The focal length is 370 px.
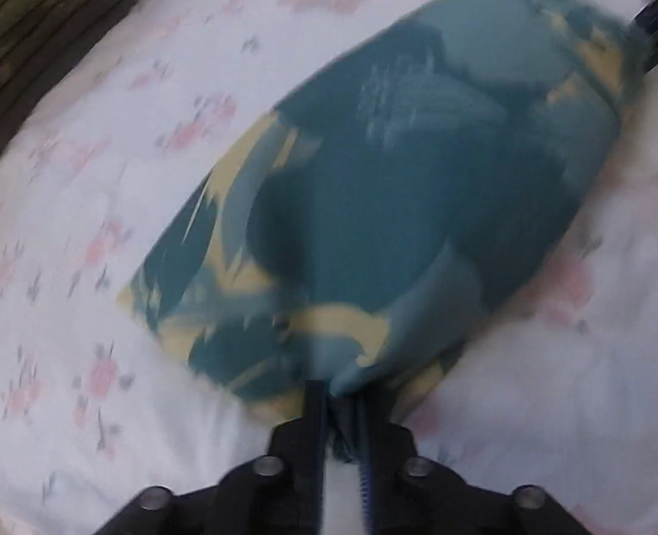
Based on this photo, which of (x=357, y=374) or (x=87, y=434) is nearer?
(x=357, y=374)

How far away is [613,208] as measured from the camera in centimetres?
12.0

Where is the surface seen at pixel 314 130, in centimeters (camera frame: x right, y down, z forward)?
(-0.5, -4.2, 10.8)

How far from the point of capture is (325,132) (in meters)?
0.107

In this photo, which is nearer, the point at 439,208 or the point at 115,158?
the point at 439,208

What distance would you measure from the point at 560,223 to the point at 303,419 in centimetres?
10.1

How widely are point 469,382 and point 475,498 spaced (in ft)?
0.168

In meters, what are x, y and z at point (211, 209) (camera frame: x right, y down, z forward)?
(-0.038, -0.019, 0.114)

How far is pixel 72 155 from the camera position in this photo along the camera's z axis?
0.721 ft

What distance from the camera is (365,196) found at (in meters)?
0.102

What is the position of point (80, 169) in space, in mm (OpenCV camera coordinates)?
(-173, -73, 210)

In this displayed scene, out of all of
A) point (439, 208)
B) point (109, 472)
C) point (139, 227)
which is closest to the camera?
point (439, 208)

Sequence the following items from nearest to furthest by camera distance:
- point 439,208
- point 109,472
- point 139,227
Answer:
point 439,208
point 109,472
point 139,227

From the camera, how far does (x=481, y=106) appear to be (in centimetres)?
9.6

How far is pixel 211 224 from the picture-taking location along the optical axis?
113 millimetres

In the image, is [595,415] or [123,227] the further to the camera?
[123,227]

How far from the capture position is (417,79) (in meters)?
0.100

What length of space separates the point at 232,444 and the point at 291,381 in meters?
0.038

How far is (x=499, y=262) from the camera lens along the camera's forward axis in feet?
0.333

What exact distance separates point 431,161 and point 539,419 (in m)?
0.090

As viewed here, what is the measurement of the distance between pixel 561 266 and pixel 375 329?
3.10 inches

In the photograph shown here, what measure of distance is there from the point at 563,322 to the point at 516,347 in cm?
2.2

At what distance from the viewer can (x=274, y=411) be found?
11.5cm
